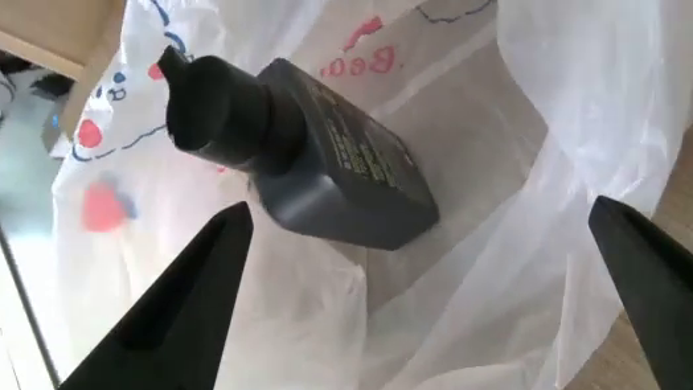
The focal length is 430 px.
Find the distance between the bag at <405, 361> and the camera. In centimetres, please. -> approximately 20.4 centimetres
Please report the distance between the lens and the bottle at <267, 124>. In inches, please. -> approximately 5.5 inches
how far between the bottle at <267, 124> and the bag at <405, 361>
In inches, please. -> approximately 4.9 inches
